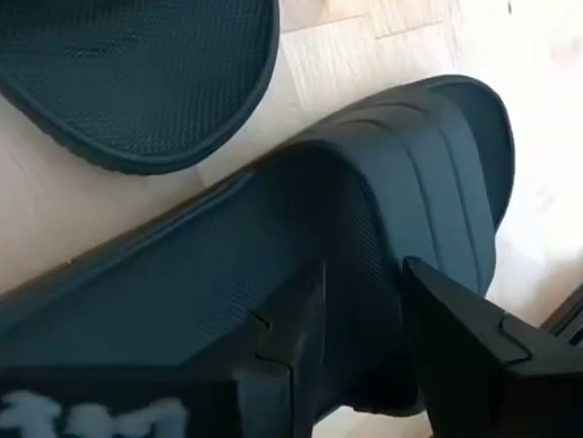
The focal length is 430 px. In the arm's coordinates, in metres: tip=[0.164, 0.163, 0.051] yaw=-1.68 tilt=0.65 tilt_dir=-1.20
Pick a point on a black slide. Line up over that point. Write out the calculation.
Black slide: at (384, 187)
Where the gripper would land: (341, 269)
Offset right in the picture ≈ 0.007 m
Offset up in the picture ≈ 0.022 m
Picture right, in the arm's axes = (cos(yaw), sin(yaw)) = (cos(-1.68), sin(-1.68)) = (-0.109, -0.994)
Picture up, in the arm's axes = (-sin(yaw), cos(yaw)) = (0.994, -0.109)
Move = offset right × picture right + offset up × picture up = 0.007 × (-0.109, -0.994) + 0.022 × (0.994, -0.109) = (0.021, -0.009) m
Target = tip + move = (0.164, 0.163) + (0.021, -0.009) = (0.185, 0.154) m
Distance to move = √(0.021² + (-0.009)²) = 0.023 m
Lined up before moving (within 0.02 m)? 0.023 ≥ 0.02, so no
